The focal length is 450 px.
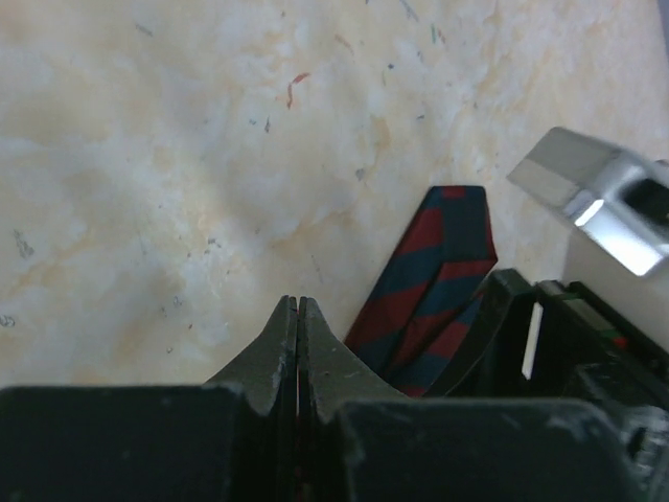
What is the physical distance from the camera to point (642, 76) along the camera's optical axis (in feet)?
1.526

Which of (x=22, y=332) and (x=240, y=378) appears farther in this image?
(x=22, y=332)

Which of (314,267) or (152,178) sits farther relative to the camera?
(314,267)

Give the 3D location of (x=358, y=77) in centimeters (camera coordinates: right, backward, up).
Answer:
(1.2, -23.4, 8.9)

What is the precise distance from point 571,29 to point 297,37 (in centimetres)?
27.6

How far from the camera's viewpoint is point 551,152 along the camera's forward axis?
14.9 cm

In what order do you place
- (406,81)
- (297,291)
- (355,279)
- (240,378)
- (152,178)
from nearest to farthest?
(240,378) → (152,178) → (297,291) → (355,279) → (406,81)

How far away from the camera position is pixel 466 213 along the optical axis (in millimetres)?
287

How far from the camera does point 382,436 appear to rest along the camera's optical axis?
3.2 cm

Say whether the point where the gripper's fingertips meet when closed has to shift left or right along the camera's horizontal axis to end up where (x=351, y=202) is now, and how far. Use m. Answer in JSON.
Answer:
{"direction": "right", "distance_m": 0.021}

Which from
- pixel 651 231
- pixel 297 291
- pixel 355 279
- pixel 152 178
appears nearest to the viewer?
pixel 651 231

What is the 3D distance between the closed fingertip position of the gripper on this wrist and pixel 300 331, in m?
0.036

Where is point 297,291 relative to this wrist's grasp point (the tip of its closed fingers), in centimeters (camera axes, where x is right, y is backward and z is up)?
(-0.6, -6.3, 0.0)

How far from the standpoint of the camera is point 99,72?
156 mm

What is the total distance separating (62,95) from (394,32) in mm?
175

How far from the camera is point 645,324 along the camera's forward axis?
14.6 cm

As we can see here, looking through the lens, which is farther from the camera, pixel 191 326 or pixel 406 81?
pixel 406 81

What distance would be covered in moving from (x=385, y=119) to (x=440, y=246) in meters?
0.080

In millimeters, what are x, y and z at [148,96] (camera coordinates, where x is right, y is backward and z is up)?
(-71, -167, 59)

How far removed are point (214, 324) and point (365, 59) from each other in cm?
15.5

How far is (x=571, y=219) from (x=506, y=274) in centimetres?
6.1

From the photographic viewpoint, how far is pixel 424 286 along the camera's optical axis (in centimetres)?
26.1

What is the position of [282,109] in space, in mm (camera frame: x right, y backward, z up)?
(-24, -205, 65)

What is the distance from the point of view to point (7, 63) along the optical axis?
13.8cm

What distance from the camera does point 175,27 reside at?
6.82 inches

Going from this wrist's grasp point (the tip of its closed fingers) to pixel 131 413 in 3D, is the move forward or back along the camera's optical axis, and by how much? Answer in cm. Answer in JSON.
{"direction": "back", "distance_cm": 11.8}

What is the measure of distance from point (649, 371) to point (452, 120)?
0.184 meters
